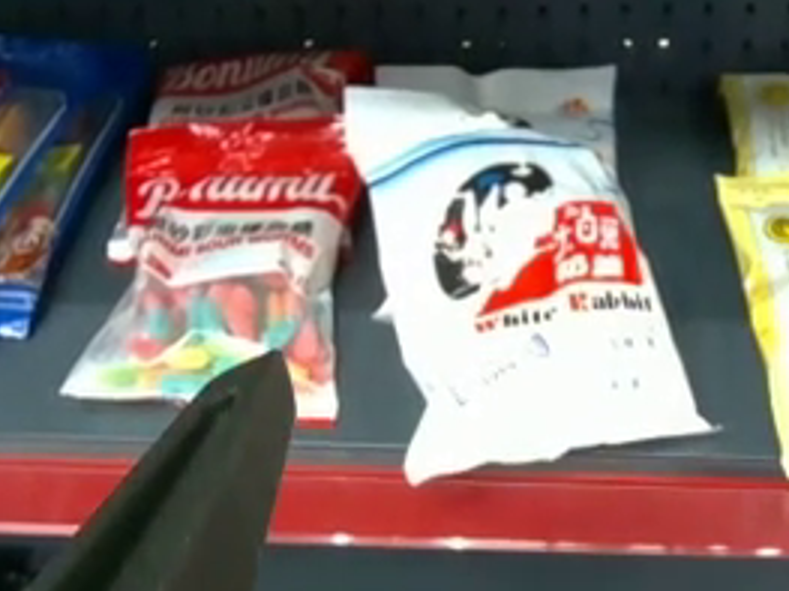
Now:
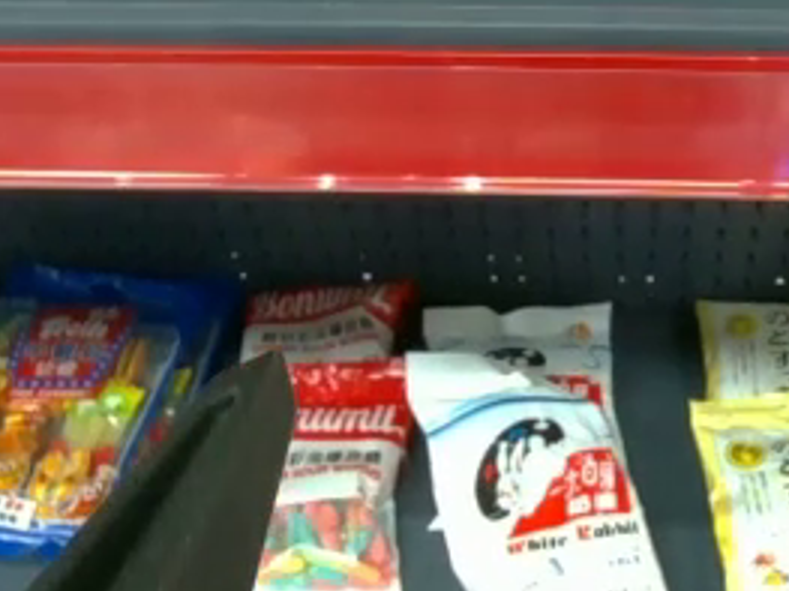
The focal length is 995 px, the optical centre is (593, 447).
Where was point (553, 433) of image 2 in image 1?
[537, 180]
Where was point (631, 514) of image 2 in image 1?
[642, 287]
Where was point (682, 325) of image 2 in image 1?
[704, 108]
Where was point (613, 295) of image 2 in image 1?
[617, 60]
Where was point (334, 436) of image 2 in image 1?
[253, 206]
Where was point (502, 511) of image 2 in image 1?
[470, 286]
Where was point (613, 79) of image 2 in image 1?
out of view
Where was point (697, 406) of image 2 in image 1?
[726, 182]
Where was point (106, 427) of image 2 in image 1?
out of view
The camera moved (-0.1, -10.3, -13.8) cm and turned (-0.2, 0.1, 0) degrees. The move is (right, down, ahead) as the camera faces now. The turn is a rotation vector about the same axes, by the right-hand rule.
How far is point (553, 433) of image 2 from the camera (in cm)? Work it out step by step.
In image 1: (537, 180)
Lens distortion: small
Corrected for the turn = (537, 180) rotated by (0.2, -0.1, 0) degrees = (535, 176)
Disparity in y = 176 − 433 = -257 px
Pixels from centre = 176 − 447 = -271 px
Depth = (focal length × move down − pixels from centre × move ahead) ÷ disparity = (995 × (-10.3) − (-271) × (-13.8)) ÷ (-257) = (-10248.5 − 3739.8) ÷ (-257) = -13988.3 ÷ (-257) = 54.4 cm
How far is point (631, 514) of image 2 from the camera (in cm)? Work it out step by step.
In image 1: (642, 287)
Lens distortion: small
Corrected for the turn = (642, 287) rotated by (0.2, -0.1, 0) degrees = (640, 283)
Disparity in y = 283 − 514 = -231 px
Pixels from centre = 283 − 447 = -164 px
Depth = (focal length × move down − pixels from centre × move ahead) ÷ disparity = (995 × (-10.3) − (-164) × (-13.8)) ÷ (-231) = (-10248.5 − 2263.2) ÷ (-231) = -12511.7 ÷ (-231) = 54.2 cm
